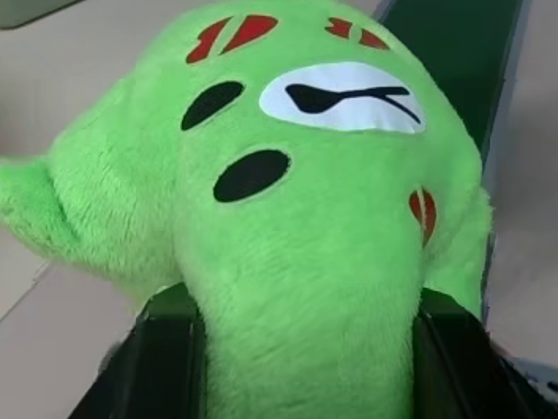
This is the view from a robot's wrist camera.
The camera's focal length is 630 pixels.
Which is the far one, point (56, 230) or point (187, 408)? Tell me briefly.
That would be point (56, 230).
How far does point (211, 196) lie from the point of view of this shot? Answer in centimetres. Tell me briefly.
It's 8.9cm away.
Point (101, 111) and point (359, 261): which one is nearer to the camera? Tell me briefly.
It's point (359, 261).
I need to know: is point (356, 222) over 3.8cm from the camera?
Yes
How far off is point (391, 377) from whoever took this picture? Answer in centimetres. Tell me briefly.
Point (391, 377) sits about 7.8cm away.
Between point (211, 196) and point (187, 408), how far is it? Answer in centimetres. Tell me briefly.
It's about 3.4cm.
